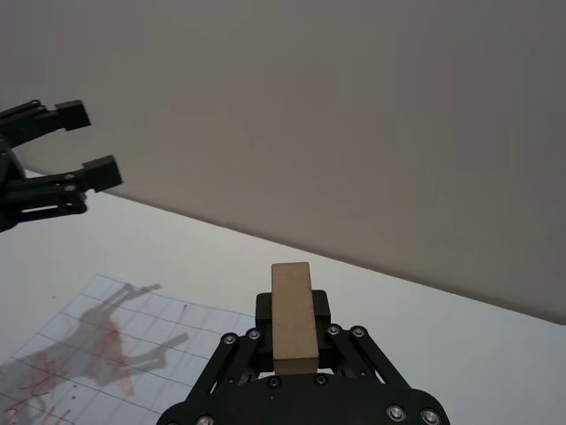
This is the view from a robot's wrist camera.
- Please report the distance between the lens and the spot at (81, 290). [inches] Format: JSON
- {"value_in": 16.0}
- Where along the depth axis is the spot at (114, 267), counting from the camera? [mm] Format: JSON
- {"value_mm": 436}
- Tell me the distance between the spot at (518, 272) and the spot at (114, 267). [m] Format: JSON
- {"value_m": 0.456}
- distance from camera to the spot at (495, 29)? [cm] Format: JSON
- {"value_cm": 25.1}
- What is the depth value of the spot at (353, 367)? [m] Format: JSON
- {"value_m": 0.123}
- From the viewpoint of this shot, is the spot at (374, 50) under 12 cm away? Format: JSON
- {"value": false}
